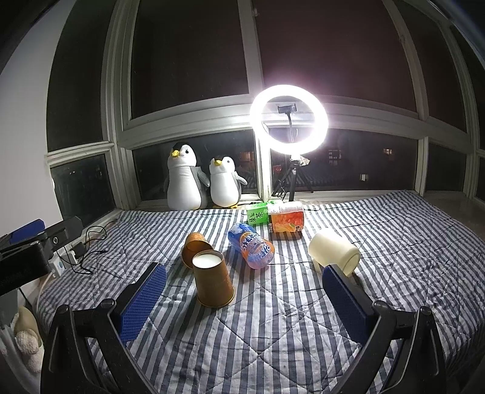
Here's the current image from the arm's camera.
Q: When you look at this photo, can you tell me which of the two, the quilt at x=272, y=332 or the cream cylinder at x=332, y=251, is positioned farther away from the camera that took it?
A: I'd go with the cream cylinder.
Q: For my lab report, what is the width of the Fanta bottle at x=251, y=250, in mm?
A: roughly 59mm
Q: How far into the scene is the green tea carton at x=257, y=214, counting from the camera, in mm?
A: Close to 578mm.
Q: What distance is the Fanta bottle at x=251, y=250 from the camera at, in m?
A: That's 0.373m.
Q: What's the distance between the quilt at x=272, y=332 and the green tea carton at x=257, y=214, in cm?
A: I'd say 37.9cm.
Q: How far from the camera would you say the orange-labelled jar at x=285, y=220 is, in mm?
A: Depth: 493mm.
